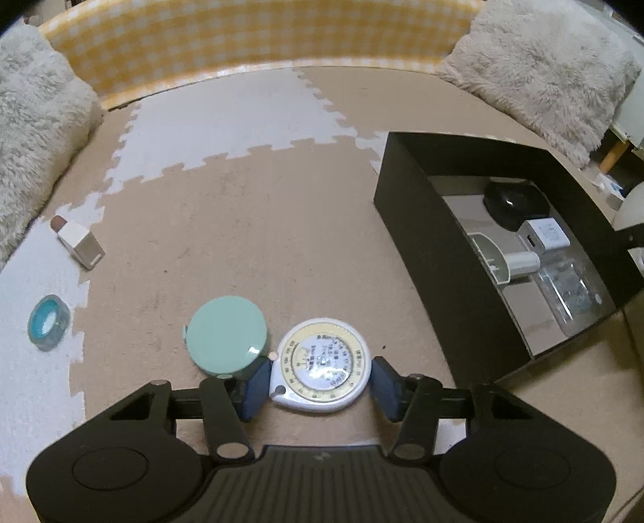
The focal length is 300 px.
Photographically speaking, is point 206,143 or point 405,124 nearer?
point 206,143

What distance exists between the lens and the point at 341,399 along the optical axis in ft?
0.462

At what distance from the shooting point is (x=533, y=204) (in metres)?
0.228

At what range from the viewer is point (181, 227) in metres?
0.221

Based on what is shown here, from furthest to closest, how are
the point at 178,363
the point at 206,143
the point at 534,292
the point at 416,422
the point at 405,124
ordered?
the point at 405,124, the point at 206,143, the point at 534,292, the point at 178,363, the point at 416,422

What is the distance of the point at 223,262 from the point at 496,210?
0.793 feet

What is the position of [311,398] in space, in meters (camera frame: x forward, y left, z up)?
(0.141, 0.005, -0.052)

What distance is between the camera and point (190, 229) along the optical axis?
22.1cm

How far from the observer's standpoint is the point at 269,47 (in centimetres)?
39.0

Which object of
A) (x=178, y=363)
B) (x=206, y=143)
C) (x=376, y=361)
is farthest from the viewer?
(x=206, y=143)

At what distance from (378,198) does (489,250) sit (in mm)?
98

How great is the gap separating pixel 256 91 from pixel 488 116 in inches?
15.38

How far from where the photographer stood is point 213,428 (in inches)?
2.74

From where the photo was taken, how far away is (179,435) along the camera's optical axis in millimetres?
140

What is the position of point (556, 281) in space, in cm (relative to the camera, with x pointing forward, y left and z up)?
(20.6, -20.9, 1.0)

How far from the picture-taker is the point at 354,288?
0.658ft

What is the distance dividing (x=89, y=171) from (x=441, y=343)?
0.420m

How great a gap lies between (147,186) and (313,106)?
236 millimetres

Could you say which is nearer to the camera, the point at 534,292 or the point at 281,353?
the point at 281,353

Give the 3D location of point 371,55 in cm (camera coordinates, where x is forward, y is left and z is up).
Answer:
(45.1, -10.0, 47.1)

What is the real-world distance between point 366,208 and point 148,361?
20.1 centimetres

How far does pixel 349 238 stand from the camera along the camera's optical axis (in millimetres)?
223

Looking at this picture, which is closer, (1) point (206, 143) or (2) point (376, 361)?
(2) point (376, 361)
